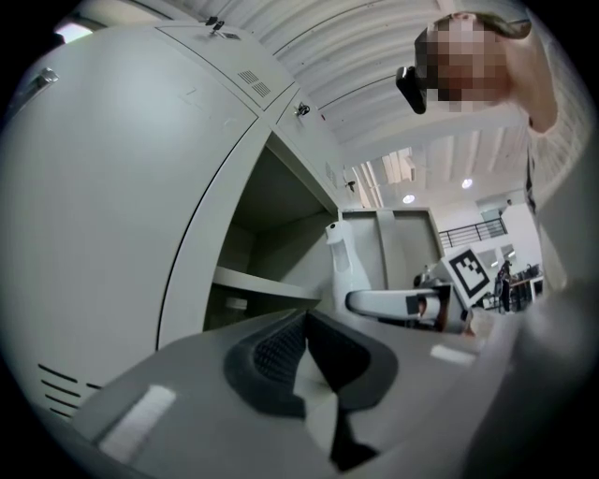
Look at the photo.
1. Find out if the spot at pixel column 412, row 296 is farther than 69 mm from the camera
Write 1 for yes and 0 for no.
1
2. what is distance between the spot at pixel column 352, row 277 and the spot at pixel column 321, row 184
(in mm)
210
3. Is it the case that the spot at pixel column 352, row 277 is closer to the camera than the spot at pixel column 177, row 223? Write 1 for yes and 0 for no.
0
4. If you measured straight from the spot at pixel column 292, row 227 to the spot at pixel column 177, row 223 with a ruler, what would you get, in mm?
399
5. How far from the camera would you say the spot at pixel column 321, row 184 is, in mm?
296
